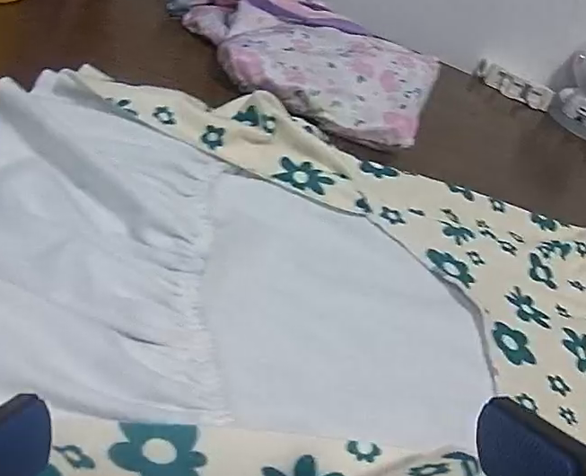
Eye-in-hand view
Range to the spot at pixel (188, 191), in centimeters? 32.4 cm
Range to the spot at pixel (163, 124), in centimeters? 35.8 cm
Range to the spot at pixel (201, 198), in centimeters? 32.5 cm
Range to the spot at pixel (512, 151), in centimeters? 63.9 cm
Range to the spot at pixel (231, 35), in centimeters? 50.4 cm
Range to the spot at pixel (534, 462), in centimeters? 11.6 cm
